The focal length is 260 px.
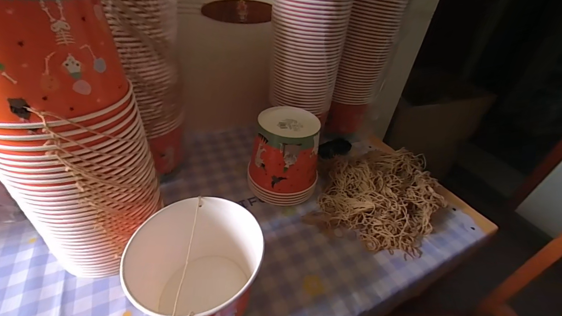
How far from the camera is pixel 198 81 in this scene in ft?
3.139

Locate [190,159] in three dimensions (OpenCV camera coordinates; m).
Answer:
(-0.226, 0.004, 0.652)

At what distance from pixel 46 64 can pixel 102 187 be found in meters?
0.151

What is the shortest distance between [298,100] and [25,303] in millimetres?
580

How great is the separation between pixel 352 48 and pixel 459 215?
1.581 ft

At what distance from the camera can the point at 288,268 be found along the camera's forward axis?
1.487ft

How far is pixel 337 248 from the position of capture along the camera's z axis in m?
0.496

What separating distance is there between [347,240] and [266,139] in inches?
10.08

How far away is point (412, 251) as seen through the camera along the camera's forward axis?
0.504 m

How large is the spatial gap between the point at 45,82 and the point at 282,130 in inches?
13.93

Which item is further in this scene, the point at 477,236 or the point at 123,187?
the point at 477,236

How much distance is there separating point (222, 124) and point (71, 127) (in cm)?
77.8

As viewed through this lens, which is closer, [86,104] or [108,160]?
[86,104]

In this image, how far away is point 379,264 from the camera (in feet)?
1.576

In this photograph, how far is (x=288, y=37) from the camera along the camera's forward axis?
536 millimetres

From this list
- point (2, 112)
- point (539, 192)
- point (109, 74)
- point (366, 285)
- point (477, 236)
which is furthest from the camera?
point (539, 192)

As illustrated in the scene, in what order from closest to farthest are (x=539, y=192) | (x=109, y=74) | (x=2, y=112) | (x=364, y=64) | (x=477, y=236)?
(x=2, y=112) → (x=109, y=74) → (x=477, y=236) → (x=364, y=64) → (x=539, y=192)

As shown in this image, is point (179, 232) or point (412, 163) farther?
point (412, 163)

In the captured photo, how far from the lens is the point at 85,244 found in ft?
1.203

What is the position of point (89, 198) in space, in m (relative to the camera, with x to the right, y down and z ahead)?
(-0.234, 0.050, 0.324)

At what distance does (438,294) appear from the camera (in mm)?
825

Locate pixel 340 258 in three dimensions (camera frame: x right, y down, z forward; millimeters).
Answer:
(111, 187, 481)

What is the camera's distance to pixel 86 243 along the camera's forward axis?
0.366m
